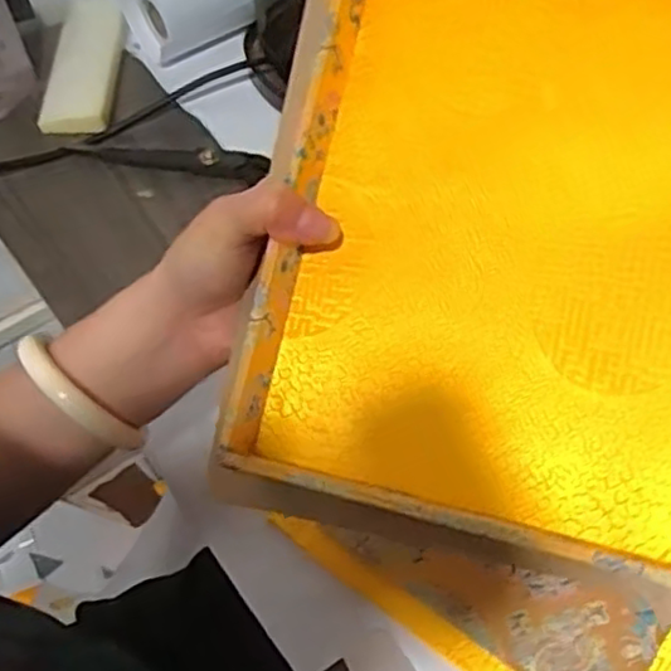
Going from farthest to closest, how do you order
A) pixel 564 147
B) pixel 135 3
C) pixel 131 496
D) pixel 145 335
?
pixel 131 496 → pixel 135 3 → pixel 145 335 → pixel 564 147

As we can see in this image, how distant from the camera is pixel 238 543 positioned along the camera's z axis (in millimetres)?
456

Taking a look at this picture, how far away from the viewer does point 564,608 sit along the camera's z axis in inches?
16.33

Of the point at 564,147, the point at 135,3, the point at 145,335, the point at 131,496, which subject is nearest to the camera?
the point at 564,147

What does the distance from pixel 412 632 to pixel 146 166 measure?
1.291 ft

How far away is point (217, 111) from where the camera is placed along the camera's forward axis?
26.26 inches

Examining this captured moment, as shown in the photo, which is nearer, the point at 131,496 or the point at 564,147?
the point at 564,147

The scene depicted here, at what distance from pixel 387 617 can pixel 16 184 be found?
1.384 feet

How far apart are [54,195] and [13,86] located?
0.097 meters

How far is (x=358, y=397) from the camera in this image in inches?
13.62

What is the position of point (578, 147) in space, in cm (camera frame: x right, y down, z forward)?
(10.8, -8.2, 33.4)

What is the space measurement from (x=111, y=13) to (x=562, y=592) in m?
0.573

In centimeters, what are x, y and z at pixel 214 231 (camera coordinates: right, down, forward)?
(-5.1, -4.5, 34.8)

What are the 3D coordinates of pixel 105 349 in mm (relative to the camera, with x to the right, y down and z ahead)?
(-111, 7, 395)

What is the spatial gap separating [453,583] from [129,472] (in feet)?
2.884

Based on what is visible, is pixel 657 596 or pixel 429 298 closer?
pixel 429 298

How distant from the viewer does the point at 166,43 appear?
668 mm

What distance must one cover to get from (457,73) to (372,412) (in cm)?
16.0

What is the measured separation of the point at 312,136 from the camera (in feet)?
1.161

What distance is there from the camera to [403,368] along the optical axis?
1.120 feet

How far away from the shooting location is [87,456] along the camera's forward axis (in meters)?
0.413

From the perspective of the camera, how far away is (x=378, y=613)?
1.411 ft
